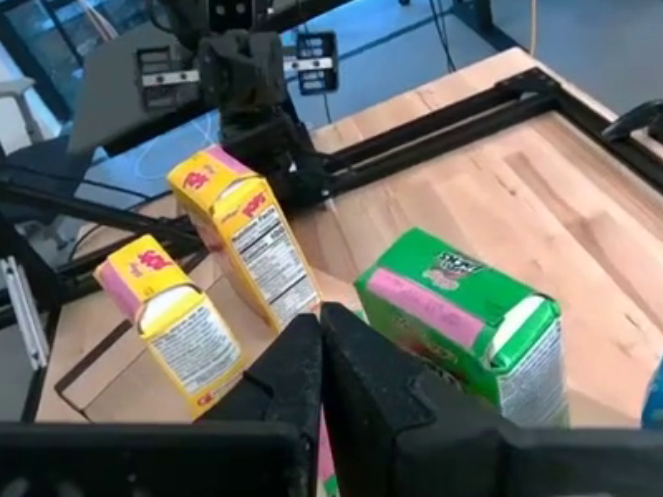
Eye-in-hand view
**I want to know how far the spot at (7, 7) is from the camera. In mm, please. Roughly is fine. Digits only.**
3076

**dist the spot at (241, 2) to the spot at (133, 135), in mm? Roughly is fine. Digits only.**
603

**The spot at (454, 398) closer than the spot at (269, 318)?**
yes

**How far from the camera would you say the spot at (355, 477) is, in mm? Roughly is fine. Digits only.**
80

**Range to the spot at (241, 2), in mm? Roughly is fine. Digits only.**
467

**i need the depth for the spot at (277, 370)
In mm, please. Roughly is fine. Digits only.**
74

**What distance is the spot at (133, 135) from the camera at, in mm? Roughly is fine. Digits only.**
990

